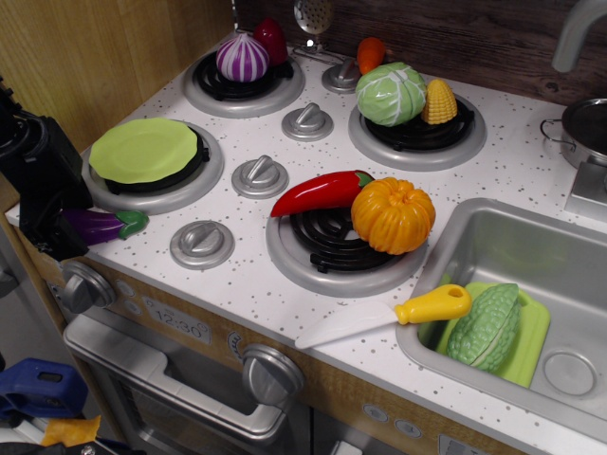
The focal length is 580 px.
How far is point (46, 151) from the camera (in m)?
0.41
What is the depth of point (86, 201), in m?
0.51
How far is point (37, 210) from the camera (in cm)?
42.2
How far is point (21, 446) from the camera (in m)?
0.26
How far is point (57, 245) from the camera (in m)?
0.46
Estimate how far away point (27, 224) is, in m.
0.41
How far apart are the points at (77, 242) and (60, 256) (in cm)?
2.6
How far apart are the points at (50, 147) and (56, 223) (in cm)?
5.9
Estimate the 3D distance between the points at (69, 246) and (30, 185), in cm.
5.9
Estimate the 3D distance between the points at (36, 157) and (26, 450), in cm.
22.3
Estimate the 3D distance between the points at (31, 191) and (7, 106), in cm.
6.5
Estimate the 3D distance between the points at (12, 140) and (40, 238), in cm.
7.3
